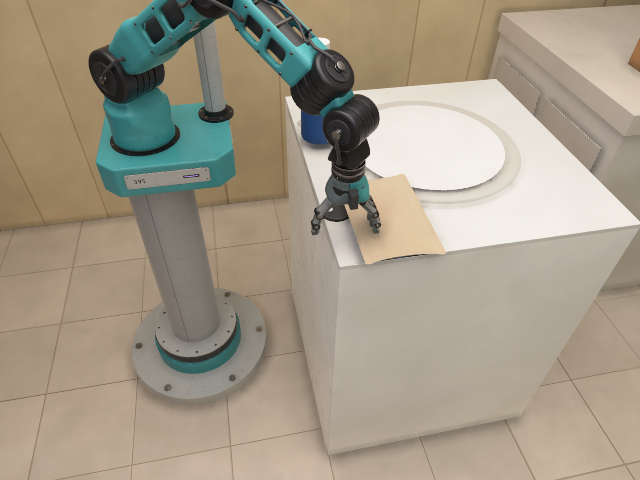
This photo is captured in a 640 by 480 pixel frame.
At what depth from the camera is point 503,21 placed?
1976 millimetres

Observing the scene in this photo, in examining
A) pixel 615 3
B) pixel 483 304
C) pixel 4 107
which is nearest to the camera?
pixel 483 304

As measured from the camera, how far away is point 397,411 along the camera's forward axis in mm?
1424

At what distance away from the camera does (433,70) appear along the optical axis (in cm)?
213.9

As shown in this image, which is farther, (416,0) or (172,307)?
(416,0)

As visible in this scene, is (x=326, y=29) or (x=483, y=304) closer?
(x=483, y=304)

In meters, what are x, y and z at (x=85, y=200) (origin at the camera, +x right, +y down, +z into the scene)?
(-1.065, -0.179, 2.231)

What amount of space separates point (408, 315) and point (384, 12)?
4.405 ft

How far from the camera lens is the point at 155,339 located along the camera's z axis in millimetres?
1721

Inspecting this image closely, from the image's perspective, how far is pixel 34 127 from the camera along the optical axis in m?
1.951

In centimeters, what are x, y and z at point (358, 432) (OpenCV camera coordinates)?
(11.5, 57.5, 146.8)

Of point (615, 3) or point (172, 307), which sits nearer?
point (172, 307)

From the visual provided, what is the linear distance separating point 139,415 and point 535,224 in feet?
4.434

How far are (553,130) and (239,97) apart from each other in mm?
1221

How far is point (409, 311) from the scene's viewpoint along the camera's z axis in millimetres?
1087

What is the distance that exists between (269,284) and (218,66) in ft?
3.475

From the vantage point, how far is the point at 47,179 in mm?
2120

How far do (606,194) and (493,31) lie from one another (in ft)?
4.061

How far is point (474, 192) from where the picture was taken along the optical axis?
110.1 centimetres

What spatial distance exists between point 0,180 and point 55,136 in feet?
1.100

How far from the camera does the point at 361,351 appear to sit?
116.0 cm

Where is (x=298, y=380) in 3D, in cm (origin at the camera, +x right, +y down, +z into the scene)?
(-7.6, 49.3, 172.6)

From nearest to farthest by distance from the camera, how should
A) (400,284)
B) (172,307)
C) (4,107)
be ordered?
(400,284) → (172,307) → (4,107)
